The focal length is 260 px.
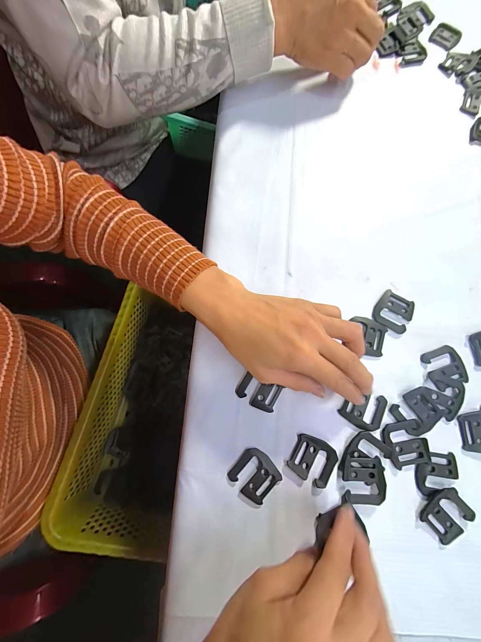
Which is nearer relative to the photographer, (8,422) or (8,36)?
(8,422)

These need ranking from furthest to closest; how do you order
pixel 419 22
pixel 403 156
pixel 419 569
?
pixel 419 22
pixel 403 156
pixel 419 569

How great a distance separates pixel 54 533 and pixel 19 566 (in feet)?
0.495

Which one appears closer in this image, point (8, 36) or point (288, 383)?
point (288, 383)

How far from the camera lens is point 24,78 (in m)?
0.393

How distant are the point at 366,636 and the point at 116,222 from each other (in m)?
0.334

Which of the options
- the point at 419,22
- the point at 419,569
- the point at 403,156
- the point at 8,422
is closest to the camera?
the point at 8,422

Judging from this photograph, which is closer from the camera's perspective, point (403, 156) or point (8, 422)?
point (8, 422)

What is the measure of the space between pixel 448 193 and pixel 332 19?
0.746 ft

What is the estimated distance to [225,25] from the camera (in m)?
0.277

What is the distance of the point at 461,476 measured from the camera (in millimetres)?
237

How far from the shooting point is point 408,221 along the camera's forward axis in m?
0.305

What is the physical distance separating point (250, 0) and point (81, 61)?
0.182 meters

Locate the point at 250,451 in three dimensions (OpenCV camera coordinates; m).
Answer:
(0.009, 0.119, 0.239)

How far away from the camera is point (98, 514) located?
34.7cm

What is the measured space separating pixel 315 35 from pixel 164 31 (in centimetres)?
16.0

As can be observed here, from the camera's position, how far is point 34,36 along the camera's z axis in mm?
254

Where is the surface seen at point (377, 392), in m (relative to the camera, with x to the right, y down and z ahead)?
(0.132, 0.069, 0.253)

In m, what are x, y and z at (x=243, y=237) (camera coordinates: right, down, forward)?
(0.003, -0.092, 0.290)

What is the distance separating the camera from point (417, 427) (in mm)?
243

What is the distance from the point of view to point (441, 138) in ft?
1.090

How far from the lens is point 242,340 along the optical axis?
0.685ft

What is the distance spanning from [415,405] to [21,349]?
34.6 centimetres
